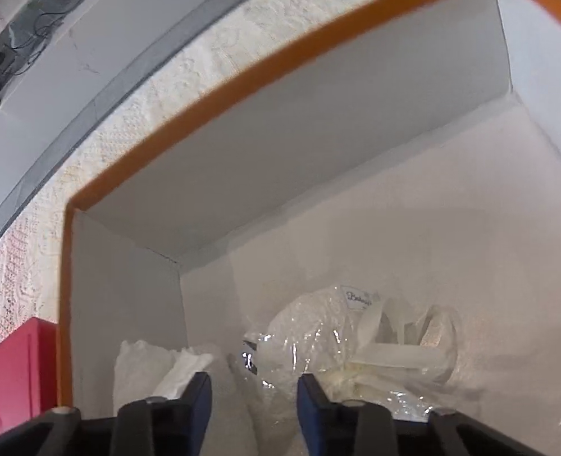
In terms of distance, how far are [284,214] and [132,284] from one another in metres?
0.112

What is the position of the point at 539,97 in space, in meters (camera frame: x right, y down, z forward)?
(0.148, -0.080, 0.202)

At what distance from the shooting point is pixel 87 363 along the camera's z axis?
0.649 feet

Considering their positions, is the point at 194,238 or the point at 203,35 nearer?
the point at 194,238

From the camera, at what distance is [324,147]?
25.2 cm

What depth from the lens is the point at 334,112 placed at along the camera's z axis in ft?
0.757

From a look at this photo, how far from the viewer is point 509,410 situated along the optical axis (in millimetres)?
172

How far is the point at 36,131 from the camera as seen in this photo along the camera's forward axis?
59.77 inches

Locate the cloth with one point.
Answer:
(147, 372)

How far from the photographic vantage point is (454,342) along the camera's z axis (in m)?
0.201

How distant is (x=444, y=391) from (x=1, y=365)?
259 millimetres

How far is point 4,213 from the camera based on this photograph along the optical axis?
5.328 ft

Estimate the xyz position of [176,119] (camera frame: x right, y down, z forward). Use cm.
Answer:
(-5.5, -5.9, 21.7)

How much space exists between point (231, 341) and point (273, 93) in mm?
159

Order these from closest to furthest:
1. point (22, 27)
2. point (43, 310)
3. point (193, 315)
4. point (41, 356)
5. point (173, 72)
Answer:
point (41, 356) < point (193, 315) < point (43, 310) < point (173, 72) < point (22, 27)

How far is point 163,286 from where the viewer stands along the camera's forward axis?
0.292 meters

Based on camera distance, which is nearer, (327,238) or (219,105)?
(219,105)

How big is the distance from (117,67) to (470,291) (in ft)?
5.370
